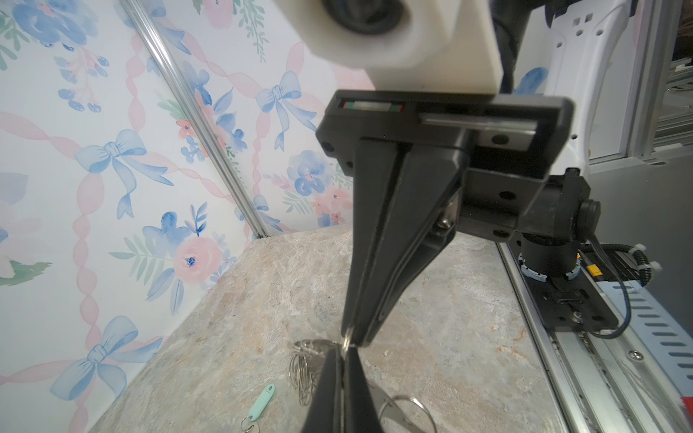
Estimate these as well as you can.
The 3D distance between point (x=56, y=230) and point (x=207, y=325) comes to 32 centimetres.
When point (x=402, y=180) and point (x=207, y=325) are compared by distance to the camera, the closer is point (x=402, y=180).
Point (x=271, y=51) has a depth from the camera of 59 centimetres.
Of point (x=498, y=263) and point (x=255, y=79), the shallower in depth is point (x=498, y=263).
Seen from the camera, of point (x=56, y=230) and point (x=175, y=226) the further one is point (x=175, y=226).
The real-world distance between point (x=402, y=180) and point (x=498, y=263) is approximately 40 centimetres.
